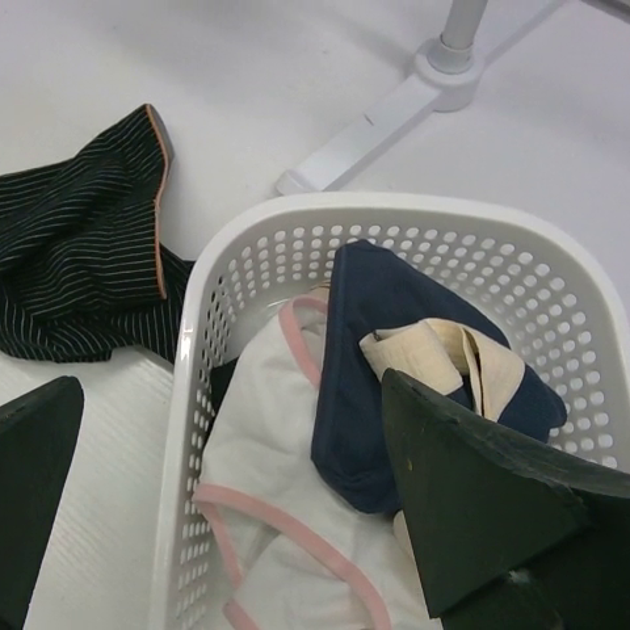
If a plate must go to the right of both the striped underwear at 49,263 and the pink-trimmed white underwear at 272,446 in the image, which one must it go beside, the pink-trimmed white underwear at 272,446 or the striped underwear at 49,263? the pink-trimmed white underwear
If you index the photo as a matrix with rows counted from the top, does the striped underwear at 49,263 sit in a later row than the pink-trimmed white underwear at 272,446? no
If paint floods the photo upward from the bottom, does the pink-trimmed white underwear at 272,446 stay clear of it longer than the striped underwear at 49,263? no
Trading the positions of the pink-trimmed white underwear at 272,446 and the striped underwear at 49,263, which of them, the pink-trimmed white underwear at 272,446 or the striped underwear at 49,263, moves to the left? the pink-trimmed white underwear
